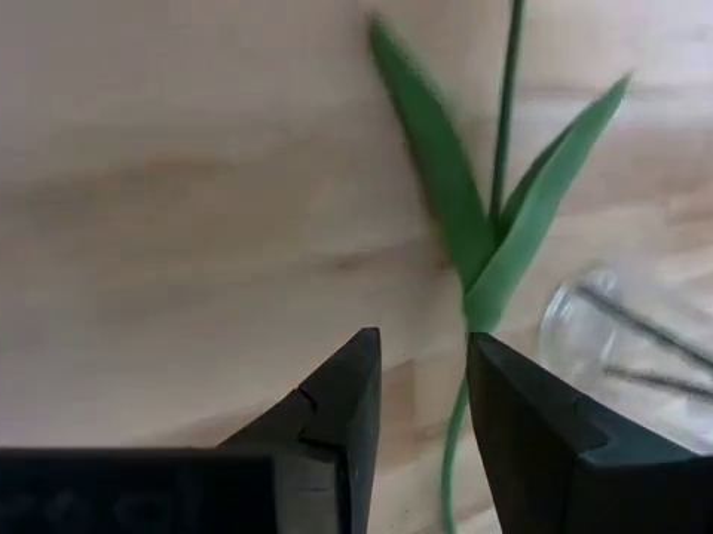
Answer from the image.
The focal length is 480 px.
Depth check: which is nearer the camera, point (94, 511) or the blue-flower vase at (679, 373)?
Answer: Point (94, 511).
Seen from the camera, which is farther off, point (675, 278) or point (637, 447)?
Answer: Point (675, 278).
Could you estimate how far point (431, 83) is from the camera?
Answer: Roughly 14.6 cm.
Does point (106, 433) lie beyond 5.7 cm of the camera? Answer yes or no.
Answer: Yes.
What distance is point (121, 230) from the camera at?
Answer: Roughly 12.3 cm.
